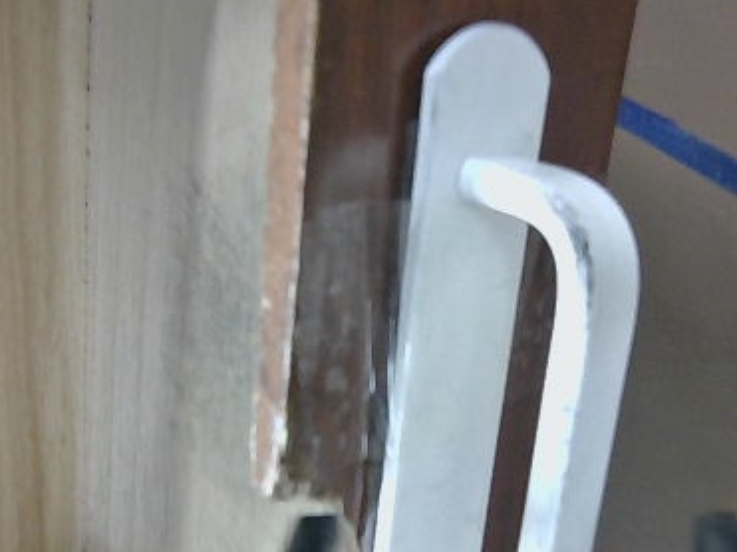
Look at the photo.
1. Check: point x=704, y=201 nearer than 0.6 metres to camera? Answer yes or no.
yes
2. Relative to the camera, is point x=277, y=545 farther off than point x=563, y=110? Answer yes or no.
yes
3. What's the depth of point x=336, y=44 in this frame? Give it in m. Digits only.
0.14
4. Check whether the distance from the camera to point x=443, y=275 is below 0.11 metres. Answer yes or no.
no
5. how far is it point x=120, y=465 to point x=277, y=545
Give it in m. Digits only.
0.11
6. What distance separates point x=443, y=275 from point x=24, y=423? Give it in m. Digits only.
0.26
7. How far is point x=336, y=44 to point x=704, y=201? Give it in m. Digits only.
0.19
